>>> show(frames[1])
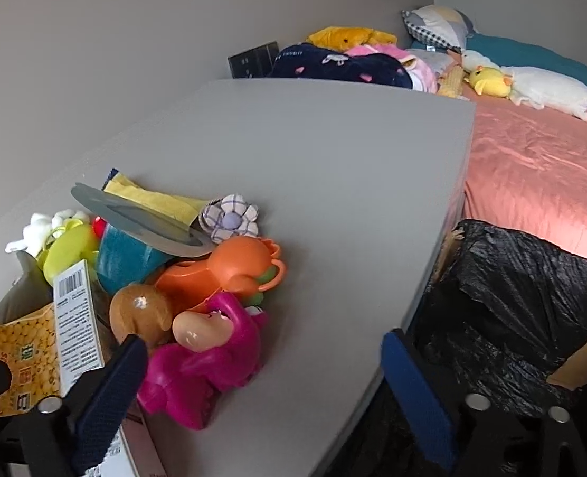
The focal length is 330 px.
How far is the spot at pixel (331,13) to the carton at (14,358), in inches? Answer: 44.6
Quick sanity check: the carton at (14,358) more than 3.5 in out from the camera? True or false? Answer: true
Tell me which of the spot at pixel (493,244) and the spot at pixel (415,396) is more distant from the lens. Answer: spot at pixel (493,244)
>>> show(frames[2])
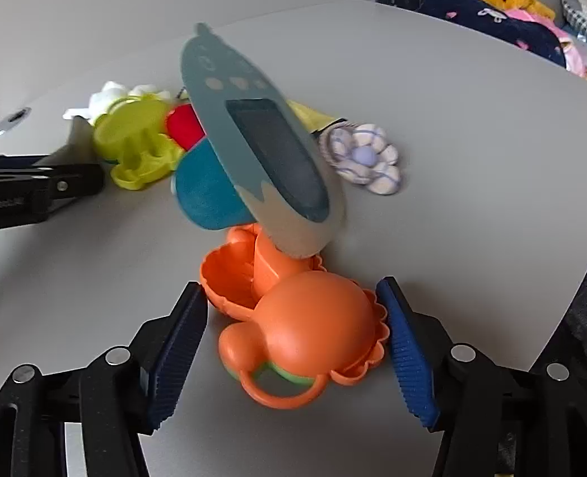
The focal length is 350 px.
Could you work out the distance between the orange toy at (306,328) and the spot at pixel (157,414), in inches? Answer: 1.8
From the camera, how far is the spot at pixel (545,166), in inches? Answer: 6.8
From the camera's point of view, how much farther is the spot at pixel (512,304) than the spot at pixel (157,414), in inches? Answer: 2.0
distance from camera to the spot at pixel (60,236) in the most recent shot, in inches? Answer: 6.4
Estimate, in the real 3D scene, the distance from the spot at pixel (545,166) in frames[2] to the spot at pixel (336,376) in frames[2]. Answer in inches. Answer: 7.4
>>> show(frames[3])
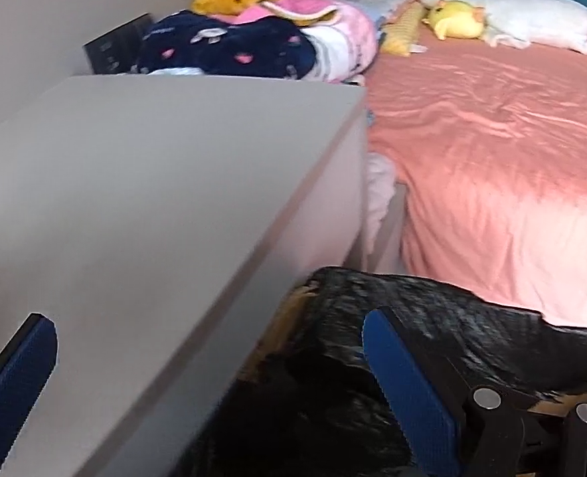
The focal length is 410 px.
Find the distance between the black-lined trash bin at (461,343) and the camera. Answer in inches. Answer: 12.1
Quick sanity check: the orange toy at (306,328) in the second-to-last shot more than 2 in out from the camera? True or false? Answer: true
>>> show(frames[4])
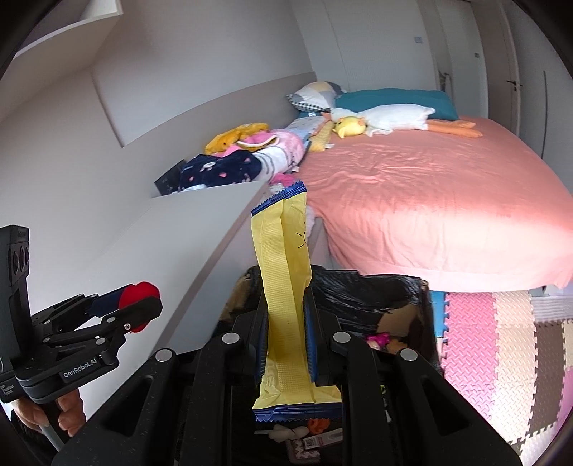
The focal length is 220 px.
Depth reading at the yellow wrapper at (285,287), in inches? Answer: 4.5
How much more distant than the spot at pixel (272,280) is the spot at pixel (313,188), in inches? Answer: 31.2
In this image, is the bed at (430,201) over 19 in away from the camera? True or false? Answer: true
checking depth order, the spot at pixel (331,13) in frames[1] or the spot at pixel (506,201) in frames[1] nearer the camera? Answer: spot at pixel (506,201) in frames[1]
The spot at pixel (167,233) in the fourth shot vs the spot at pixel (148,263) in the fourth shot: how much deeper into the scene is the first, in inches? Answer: 2.3
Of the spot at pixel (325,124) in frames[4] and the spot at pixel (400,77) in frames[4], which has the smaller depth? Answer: spot at pixel (325,124) in frames[4]
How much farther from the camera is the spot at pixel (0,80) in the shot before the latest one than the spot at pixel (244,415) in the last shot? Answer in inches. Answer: 4.4
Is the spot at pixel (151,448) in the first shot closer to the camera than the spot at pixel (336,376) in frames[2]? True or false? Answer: false
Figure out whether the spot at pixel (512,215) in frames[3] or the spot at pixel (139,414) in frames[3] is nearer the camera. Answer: spot at pixel (139,414) in frames[3]
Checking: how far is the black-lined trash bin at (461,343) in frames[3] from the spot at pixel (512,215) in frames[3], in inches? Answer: 19.7
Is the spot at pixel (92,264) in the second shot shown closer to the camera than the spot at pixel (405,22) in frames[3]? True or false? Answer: true
